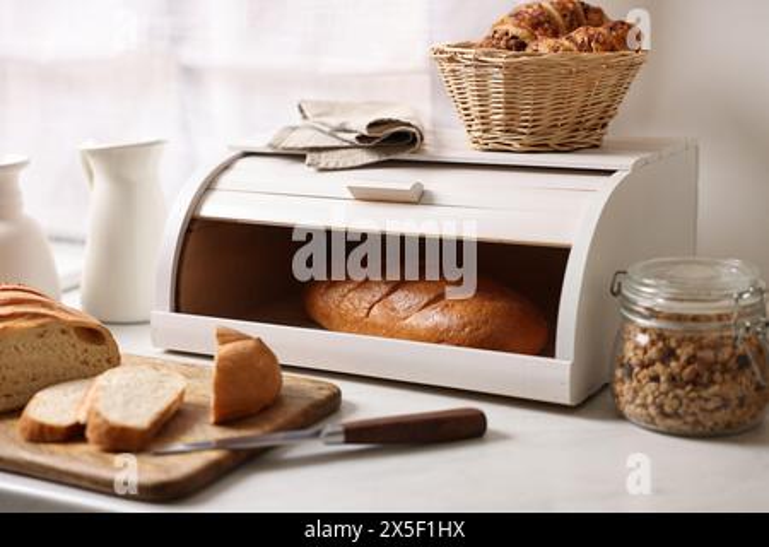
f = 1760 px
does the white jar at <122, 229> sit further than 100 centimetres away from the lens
yes
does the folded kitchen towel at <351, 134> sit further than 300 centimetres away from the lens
no
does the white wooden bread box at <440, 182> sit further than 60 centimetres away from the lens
yes
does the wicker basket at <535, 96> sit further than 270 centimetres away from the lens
no
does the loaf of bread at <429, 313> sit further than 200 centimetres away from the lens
no
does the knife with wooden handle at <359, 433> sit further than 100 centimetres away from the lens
yes
